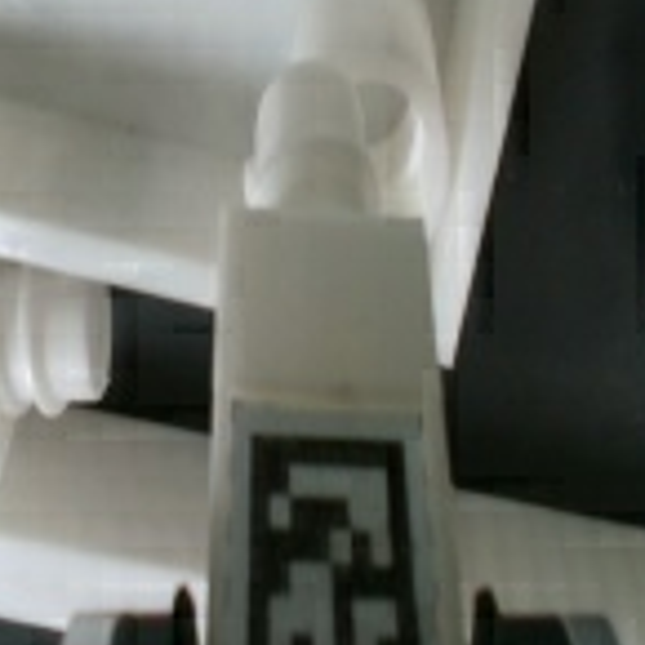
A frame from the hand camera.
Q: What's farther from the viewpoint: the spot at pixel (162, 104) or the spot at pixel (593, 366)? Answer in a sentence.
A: Between the spot at pixel (162, 104) and the spot at pixel (593, 366), the object deeper in the scene is the spot at pixel (593, 366).
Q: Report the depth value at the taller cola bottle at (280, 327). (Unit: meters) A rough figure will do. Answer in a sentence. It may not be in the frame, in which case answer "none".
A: none
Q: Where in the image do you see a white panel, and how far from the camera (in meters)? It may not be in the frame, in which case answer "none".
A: (95, 157), 0.16 m
